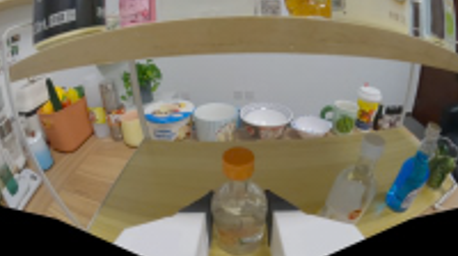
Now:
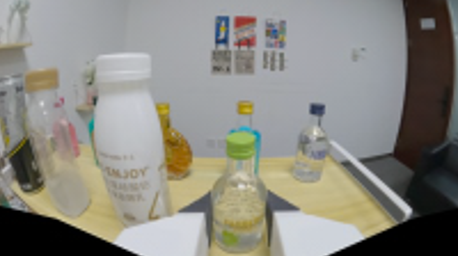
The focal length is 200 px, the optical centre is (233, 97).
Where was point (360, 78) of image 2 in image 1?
hidden
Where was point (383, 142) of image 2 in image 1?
[403, 101]
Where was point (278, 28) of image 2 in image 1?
out of view
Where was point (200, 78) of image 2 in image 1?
hidden
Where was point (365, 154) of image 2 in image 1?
hidden
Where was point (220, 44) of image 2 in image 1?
out of view
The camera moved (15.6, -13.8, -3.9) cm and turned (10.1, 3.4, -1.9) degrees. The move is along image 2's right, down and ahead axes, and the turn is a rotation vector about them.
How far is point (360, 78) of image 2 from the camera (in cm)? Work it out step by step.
Same point in image 1: hidden, so can't triangulate
Depth by eye: about 197.6 cm
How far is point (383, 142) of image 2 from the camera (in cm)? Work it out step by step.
Same point in image 1: (403, 101)
Lens distortion: too large to triangulate
Depth by eye: about 215.2 cm
